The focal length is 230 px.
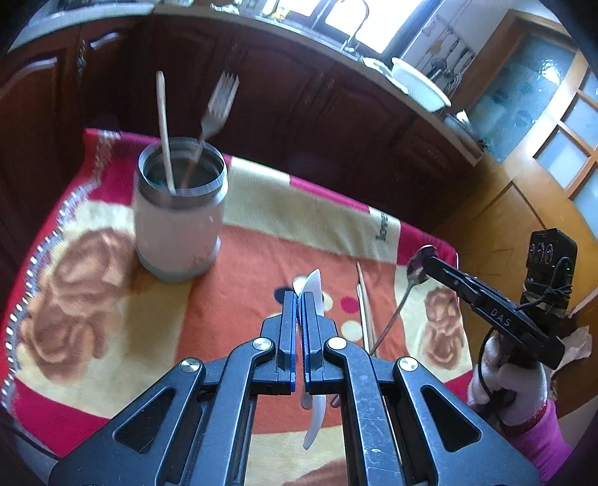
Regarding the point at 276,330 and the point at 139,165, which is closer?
the point at 276,330

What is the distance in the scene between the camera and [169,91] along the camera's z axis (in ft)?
2.331

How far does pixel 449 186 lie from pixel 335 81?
83.9cm

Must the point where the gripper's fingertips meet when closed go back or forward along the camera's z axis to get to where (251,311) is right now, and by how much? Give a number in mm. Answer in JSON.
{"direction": "forward", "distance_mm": 131}

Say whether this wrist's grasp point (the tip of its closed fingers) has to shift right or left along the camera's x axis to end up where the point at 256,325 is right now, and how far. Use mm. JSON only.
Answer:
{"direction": "left", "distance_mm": 46}

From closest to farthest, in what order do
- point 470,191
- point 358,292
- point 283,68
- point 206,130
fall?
point 206,130 < point 358,292 < point 283,68 < point 470,191

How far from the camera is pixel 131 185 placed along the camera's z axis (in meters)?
0.264

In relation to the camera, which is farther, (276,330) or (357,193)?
(357,193)

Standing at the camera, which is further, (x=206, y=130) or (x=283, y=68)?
(x=283, y=68)

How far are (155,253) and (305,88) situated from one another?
2.813 ft

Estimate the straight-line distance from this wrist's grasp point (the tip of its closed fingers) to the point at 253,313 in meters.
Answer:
0.146

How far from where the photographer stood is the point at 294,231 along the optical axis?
1.145 ft

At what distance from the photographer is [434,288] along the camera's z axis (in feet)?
1.489

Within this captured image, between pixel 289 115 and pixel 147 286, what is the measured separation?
0.879 metres

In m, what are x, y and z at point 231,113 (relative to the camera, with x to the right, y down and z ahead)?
(-0.272, -0.561, 0.840)

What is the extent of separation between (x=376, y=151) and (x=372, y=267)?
78.0 centimetres

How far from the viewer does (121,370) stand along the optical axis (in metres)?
0.152

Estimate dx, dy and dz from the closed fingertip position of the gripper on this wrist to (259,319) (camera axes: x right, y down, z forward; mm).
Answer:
(-43, 52, 129)

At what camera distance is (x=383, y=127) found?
2.841 ft

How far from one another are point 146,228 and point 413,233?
474 millimetres

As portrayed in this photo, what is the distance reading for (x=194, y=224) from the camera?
0.186m

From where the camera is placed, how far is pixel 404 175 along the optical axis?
1.045 metres

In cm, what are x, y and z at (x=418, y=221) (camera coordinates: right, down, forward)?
(75.2, -14.2, 126.7)

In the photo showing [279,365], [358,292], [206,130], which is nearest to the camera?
[279,365]

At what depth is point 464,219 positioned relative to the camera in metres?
0.971

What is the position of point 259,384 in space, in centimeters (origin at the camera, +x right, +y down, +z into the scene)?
(-1.2, 4.6, 6.6)

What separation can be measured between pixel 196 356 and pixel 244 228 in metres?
0.183
